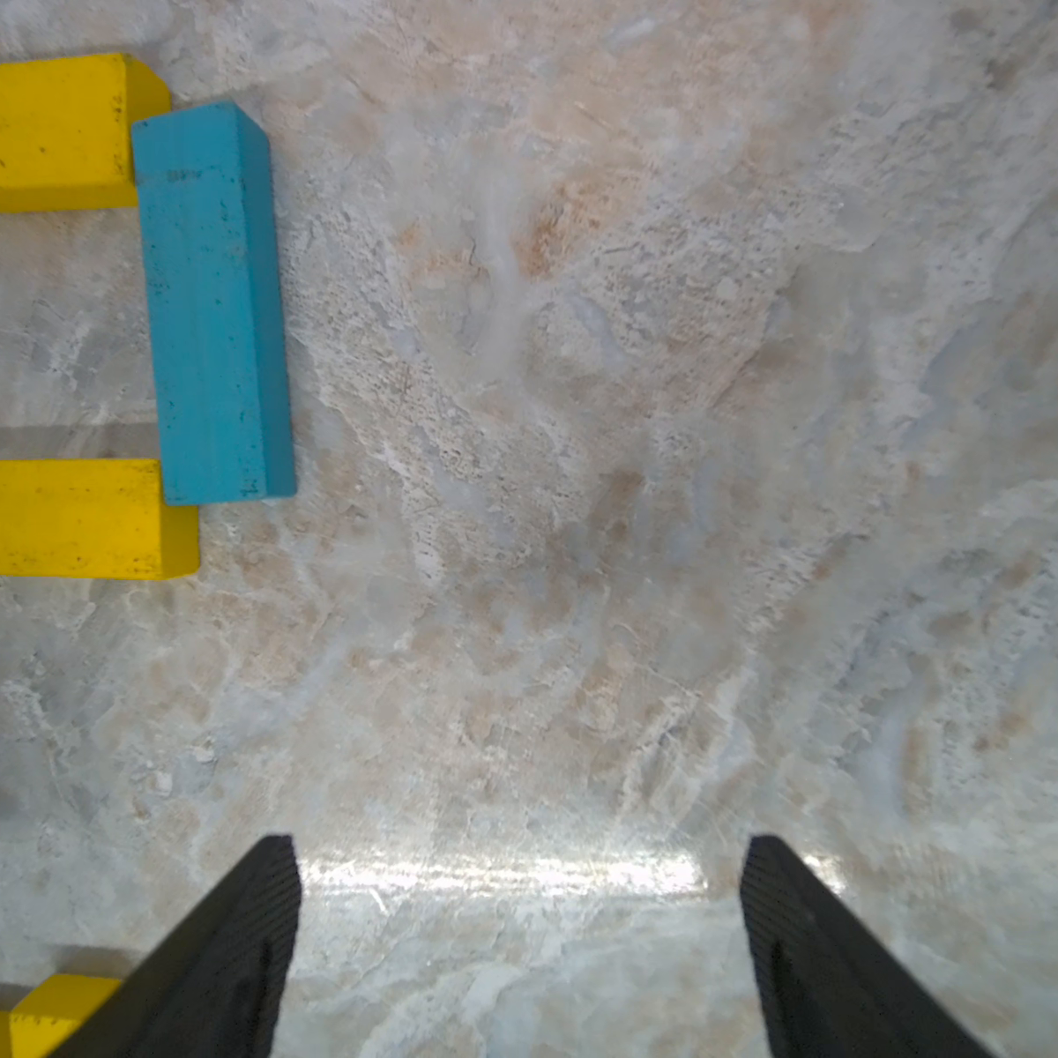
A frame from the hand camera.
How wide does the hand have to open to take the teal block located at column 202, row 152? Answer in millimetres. Just about 32 millimetres.
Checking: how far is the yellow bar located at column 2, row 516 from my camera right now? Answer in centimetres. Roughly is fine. Close to 16 centimetres.
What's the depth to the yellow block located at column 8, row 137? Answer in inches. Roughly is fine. The yellow block located at column 8, row 137 sits about 6 inches away.
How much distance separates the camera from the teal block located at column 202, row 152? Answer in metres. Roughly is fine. Roughly 0.15 metres from the viewpoint.
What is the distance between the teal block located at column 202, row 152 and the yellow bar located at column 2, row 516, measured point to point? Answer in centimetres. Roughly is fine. Somewhere around 11 centimetres.
